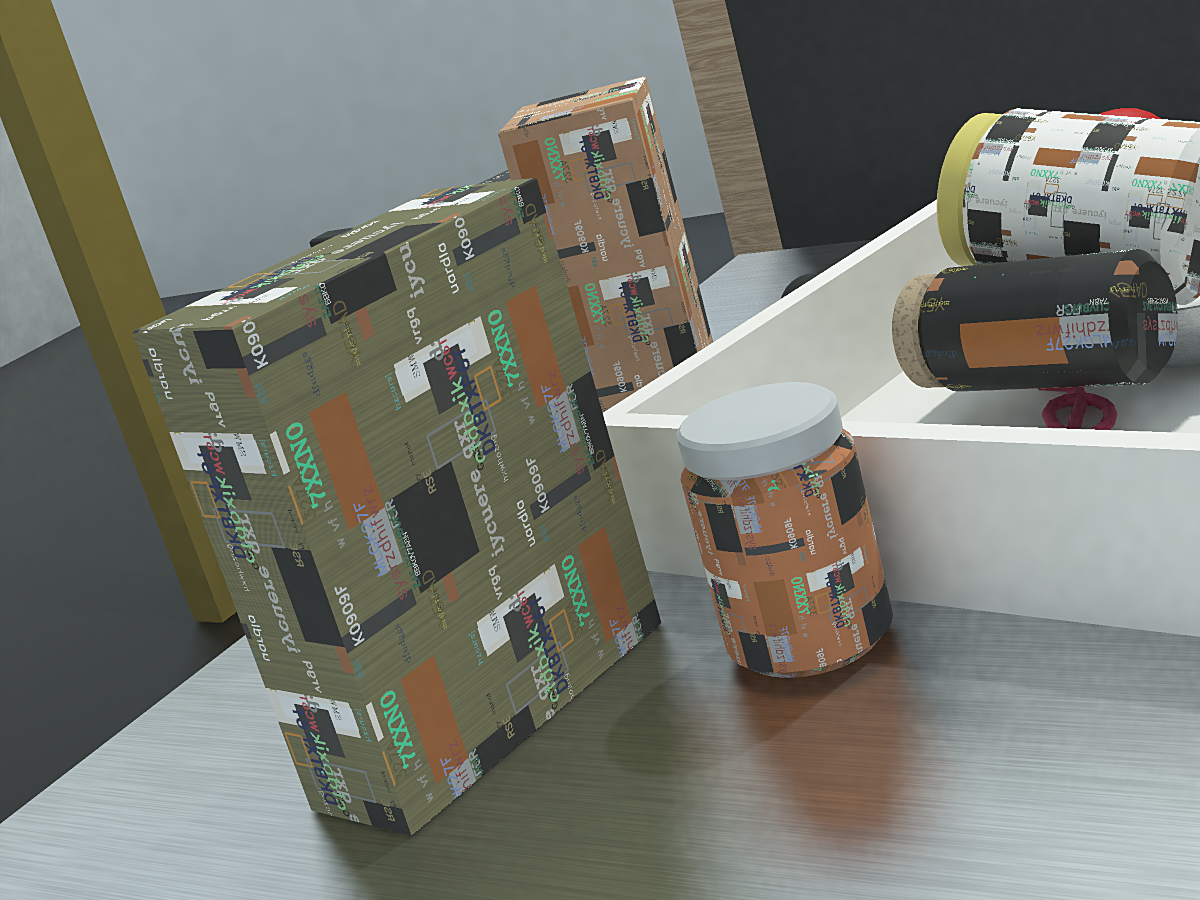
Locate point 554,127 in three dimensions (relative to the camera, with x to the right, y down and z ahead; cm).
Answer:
(-2.3, -16.1, 83.5)

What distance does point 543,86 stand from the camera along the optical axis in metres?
4.377

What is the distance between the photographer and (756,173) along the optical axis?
2241mm

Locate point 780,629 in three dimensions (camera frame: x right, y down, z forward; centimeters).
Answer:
(6.9, 6.9, 64.5)

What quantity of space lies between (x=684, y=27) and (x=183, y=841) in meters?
1.715

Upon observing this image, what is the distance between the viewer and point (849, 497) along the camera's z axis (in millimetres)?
639

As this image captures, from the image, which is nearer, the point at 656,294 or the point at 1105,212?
the point at 1105,212

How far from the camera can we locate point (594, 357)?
34.55 inches

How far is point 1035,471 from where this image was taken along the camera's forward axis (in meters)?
0.625

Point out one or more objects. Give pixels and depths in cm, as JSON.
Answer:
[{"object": "box", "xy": [614, 230], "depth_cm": 85.1}]

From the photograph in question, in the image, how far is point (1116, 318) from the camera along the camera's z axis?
738mm

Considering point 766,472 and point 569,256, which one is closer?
point 766,472

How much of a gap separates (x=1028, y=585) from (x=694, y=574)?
0.172 metres

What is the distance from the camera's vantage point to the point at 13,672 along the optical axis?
8.651 feet

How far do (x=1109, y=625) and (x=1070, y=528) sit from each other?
0.135ft

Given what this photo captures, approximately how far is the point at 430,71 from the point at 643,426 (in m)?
3.911

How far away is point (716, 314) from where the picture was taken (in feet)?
3.800
